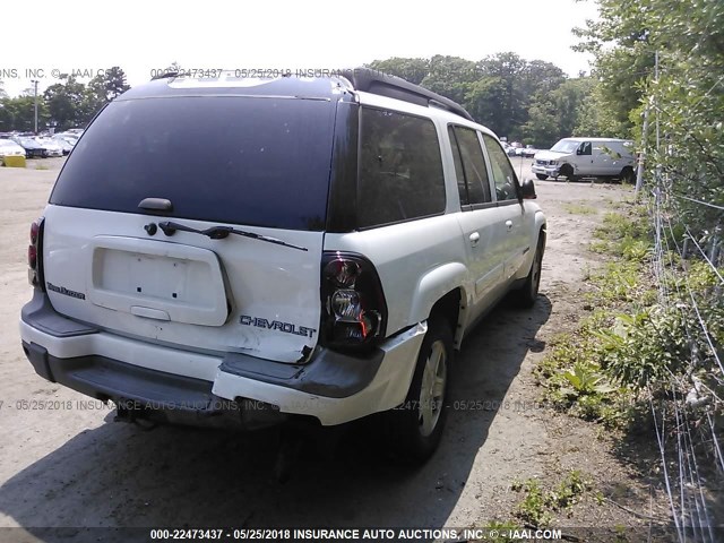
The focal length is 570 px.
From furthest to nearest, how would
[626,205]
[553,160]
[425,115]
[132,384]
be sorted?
[553,160]
[626,205]
[425,115]
[132,384]

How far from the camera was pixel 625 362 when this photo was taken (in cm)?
354

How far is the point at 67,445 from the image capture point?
3305 millimetres

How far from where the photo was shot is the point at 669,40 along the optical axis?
3324mm

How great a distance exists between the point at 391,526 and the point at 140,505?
48.6 inches

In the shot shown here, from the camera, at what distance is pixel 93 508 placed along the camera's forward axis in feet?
9.01

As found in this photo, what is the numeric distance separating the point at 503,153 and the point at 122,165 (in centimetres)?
356

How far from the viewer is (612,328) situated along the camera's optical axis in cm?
504

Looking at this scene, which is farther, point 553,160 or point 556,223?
point 553,160

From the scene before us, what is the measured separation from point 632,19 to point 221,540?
21.2 feet

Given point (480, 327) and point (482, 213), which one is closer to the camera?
point (482, 213)

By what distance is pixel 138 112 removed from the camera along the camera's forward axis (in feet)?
9.82

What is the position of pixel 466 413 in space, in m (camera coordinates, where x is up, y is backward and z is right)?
(-0.97, -3.90, 0.72)

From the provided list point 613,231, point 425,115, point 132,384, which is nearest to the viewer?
point 132,384

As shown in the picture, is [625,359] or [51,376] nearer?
[51,376]

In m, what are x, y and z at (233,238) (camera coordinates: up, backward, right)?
(0.15, -2.51, -0.57)

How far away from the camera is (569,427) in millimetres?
3754

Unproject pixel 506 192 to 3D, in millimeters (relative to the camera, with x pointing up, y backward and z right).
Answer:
(678, -4910, 1243)

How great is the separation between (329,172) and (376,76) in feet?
2.82

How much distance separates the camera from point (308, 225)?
2.44 metres

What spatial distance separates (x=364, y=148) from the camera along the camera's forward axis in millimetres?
2676

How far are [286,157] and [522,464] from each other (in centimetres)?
219

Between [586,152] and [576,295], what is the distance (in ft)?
63.4
